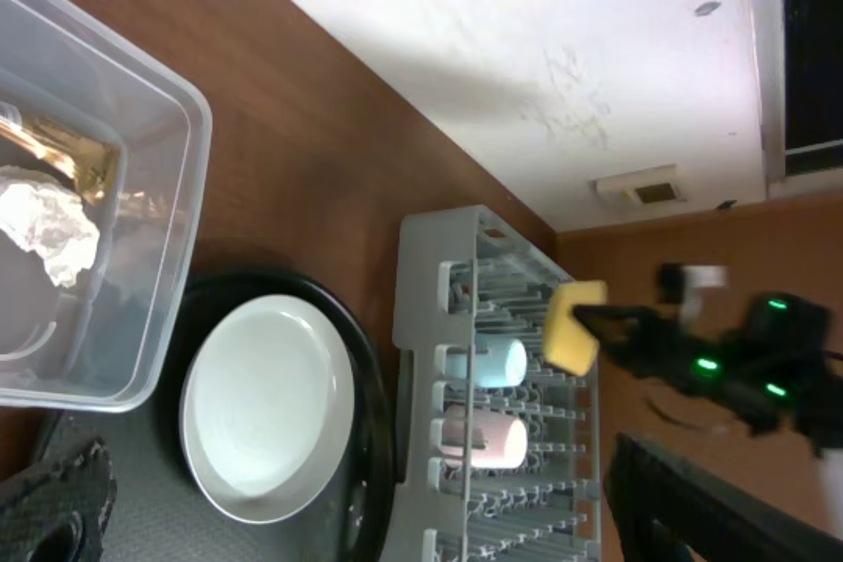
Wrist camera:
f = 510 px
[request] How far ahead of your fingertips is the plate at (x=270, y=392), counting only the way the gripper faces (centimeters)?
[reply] 28.8 cm
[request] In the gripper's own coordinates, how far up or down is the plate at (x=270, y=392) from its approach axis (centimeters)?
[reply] down by 21.2 cm
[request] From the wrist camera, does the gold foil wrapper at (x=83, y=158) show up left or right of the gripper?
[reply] left
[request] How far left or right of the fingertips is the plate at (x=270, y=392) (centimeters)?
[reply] left by 8.1 cm
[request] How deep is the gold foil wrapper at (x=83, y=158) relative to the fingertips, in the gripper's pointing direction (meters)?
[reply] 0.245 m
